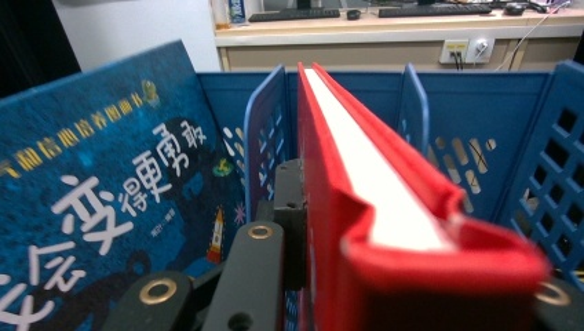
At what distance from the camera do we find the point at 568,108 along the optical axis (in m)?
0.163

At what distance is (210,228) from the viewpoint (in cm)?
22.3

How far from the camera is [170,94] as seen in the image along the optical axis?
0.198m

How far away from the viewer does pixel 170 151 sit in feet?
0.631

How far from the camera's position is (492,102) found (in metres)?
0.189

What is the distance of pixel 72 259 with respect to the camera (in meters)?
0.130

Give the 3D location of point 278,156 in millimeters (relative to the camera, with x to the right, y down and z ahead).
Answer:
(-8, -6, 207)

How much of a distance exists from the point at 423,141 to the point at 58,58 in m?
1.527

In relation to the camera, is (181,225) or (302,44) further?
(302,44)

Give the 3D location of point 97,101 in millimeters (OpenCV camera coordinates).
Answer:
(-97, -32, 149)

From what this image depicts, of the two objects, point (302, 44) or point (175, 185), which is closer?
point (175, 185)

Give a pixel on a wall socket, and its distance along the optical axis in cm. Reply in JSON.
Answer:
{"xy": [464, 48], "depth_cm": 113.1}

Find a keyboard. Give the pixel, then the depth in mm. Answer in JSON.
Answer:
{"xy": [299, 14], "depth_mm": 1481}

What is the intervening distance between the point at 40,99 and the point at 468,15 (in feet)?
4.837

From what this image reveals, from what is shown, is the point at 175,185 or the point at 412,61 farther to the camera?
the point at 412,61

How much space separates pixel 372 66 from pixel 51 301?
1290 millimetres

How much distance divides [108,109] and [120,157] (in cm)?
2.6

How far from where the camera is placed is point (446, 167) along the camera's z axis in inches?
8.69

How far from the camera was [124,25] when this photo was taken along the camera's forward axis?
1338mm
